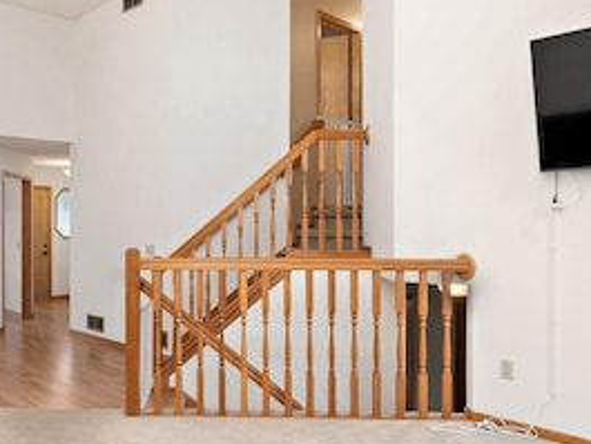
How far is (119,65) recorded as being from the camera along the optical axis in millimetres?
6356

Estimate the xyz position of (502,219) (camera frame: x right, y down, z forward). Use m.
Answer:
(1.11, -0.01, 3.63)

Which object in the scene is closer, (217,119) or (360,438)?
(360,438)

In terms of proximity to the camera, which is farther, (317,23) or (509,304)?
(317,23)

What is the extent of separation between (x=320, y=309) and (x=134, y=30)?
3.37 meters

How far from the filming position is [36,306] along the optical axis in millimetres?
9330

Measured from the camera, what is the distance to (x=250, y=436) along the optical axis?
3.18 metres

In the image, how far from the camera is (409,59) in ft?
13.3

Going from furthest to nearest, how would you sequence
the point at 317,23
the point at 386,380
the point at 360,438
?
the point at 317,23, the point at 386,380, the point at 360,438

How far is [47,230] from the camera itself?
10.1m

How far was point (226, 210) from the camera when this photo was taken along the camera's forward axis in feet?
17.0

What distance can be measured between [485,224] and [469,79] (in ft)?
2.76

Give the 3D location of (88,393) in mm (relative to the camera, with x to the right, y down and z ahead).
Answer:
(-1584, 1299, 4520)

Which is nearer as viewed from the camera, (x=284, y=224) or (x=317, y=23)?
(x=284, y=224)

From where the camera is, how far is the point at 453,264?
366 centimetres

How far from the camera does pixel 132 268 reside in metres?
3.44

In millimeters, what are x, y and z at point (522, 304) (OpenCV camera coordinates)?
(1194, 445, 3573)

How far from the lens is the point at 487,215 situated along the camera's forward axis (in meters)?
3.70

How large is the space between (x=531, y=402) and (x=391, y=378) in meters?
1.90

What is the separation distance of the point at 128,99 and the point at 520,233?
13.9 feet

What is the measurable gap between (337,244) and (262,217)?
0.82 meters

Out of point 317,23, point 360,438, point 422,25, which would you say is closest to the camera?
point 360,438

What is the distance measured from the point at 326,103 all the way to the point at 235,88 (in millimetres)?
1368
